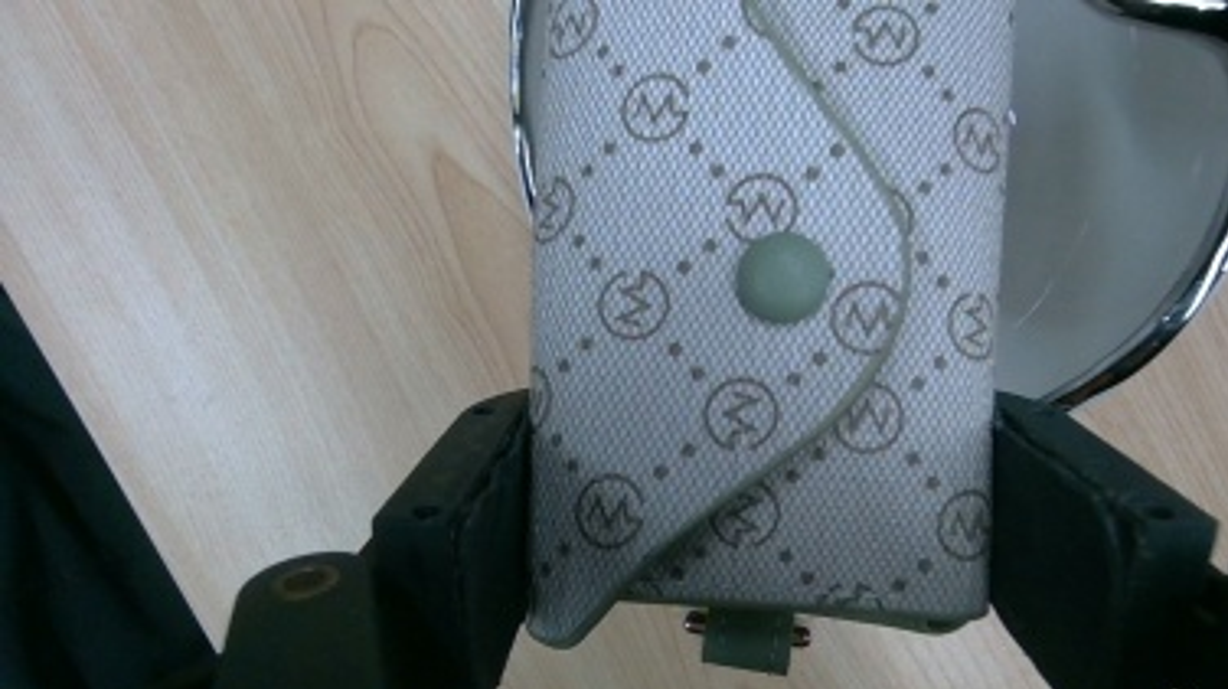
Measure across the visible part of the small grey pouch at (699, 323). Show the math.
True span ≈ 4.9 cm
Endpoints: (537, 323), (991, 323)
Span in pixels = 991 − 537 = 454 px
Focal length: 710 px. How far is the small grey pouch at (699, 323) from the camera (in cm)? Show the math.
Depth = focal length × true span ÷ span in pixels = 710 × 4.9 ÷ 454 = 7.7 cm
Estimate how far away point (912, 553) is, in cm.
7.4
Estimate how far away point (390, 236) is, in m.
0.205
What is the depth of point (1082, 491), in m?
0.069
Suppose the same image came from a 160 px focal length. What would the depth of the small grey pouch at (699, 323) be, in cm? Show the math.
Depth = focal length × true span ÷ span in pixels = 160 × 4.9 ÷ 454 = 1.7 cm
